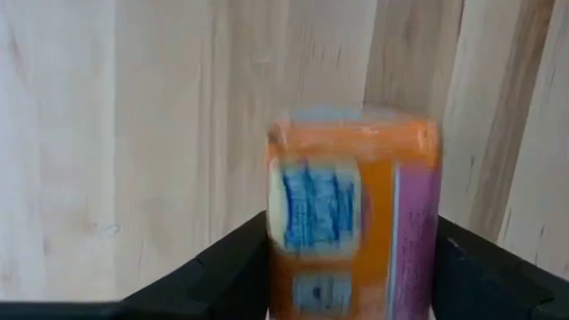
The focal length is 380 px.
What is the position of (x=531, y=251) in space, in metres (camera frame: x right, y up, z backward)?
(0.143, -0.053, -0.205)

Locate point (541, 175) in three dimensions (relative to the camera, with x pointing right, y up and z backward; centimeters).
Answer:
(14.2, -0.8, -19.5)

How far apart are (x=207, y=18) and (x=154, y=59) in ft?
0.12

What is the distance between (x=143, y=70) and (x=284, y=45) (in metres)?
0.08

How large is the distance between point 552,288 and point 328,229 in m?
0.04

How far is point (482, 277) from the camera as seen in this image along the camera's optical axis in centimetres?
6.7

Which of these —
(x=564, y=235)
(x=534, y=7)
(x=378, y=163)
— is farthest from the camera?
(x=564, y=235)

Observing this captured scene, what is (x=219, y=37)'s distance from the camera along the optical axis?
20.1 cm

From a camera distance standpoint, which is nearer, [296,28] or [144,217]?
[296,28]

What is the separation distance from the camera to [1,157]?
230 mm

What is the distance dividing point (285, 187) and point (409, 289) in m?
0.04

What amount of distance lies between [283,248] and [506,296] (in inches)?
1.74

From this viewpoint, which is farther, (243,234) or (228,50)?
(228,50)

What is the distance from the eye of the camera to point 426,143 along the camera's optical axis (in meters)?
0.08

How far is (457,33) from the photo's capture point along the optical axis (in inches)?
7.31

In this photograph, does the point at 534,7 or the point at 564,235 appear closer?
the point at 534,7

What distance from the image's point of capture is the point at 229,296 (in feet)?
0.22

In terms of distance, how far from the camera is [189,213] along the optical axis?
22.4 centimetres

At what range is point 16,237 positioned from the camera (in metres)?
0.24

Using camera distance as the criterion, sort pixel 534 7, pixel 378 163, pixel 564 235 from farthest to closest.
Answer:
pixel 564 235, pixel 534 7, pixel 378 163

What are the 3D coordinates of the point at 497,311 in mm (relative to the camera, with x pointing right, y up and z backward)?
(38, -27, -63)

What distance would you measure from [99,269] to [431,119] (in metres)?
0.21

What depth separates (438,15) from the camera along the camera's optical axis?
0.18m
